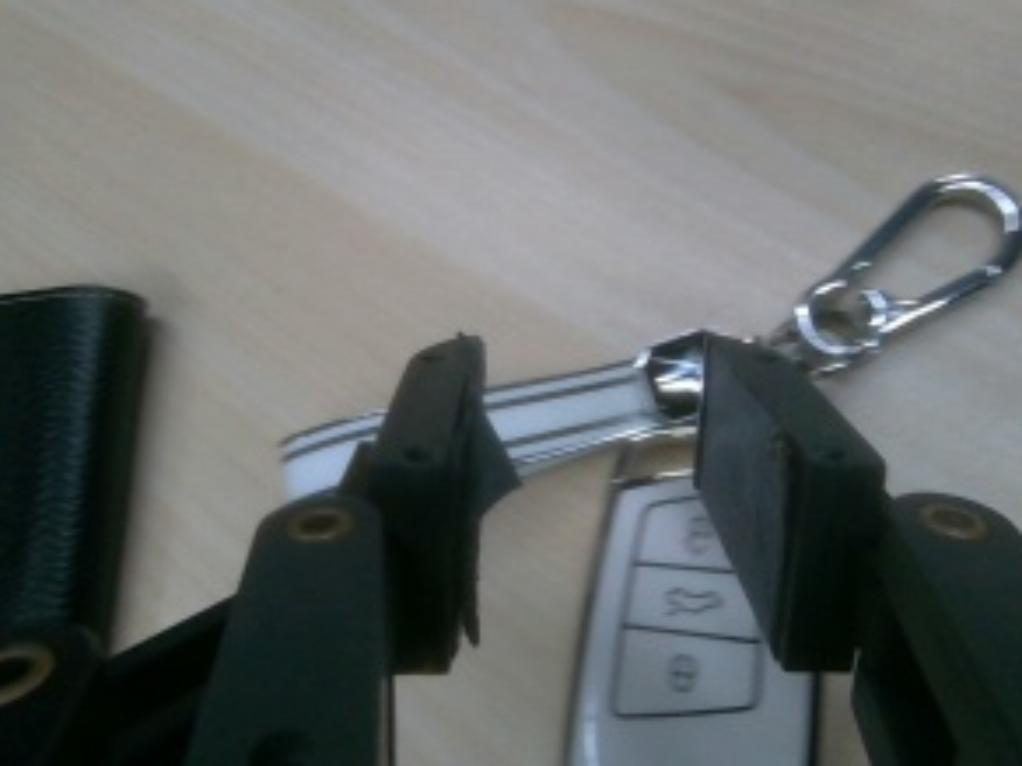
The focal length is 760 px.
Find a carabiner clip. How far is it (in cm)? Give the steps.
Position in the image: (852, 316)
Endpoints: (866, 242), (932, 314)
Span in pixels = √((932 - 866)² + (314 - 242)²) = 98 px
True span ≈ 1.8 cm
Distance from the camera = focal length · true span / span in pixels = 760 · 1.8 / 98 = 14.0 cm
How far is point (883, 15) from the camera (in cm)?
16.1
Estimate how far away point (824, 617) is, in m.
0.08
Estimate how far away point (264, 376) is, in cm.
17.2
